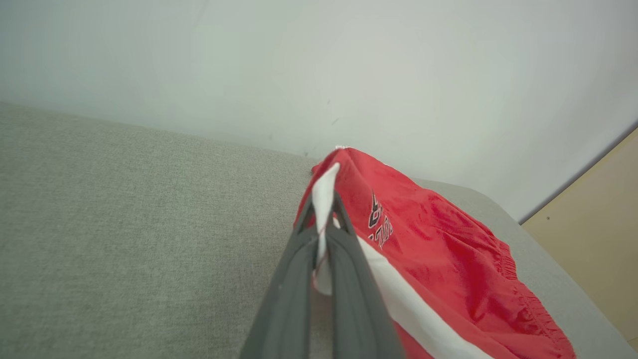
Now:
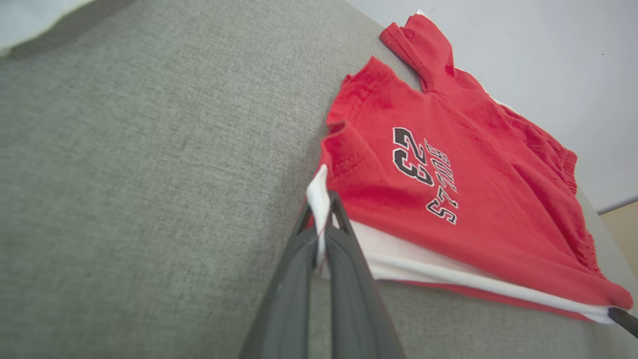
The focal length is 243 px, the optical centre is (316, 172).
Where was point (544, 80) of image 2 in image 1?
[452, 129]
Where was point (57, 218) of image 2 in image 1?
out of view
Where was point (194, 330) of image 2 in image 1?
out of view
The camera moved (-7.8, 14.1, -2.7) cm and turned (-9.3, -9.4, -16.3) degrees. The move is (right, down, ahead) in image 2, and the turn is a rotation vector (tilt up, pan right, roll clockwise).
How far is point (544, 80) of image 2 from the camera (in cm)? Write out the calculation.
Same point in image 1: (452, 129)
Lens distortion: too large to triangulate
Depth ≈ 56.9 cm
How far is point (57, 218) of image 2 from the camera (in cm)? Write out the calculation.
Same point in image 1: out of view, so can't triangulate
Depth ≈ 6.9 cm
